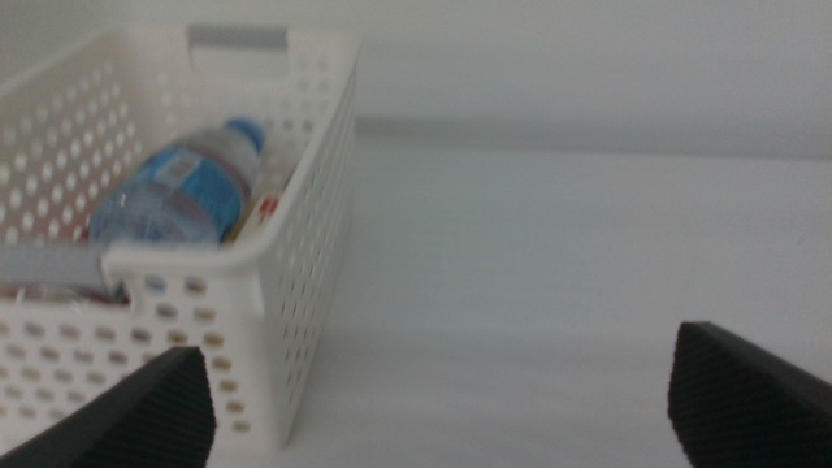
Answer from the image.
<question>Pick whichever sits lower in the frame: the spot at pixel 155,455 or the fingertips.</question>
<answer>The spot at pixel 155,455.</answer>
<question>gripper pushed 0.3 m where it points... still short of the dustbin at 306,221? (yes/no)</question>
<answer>No.</answer>
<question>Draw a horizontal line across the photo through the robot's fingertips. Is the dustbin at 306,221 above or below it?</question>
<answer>Above.</answer>
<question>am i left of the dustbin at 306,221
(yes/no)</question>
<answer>No.</answer>
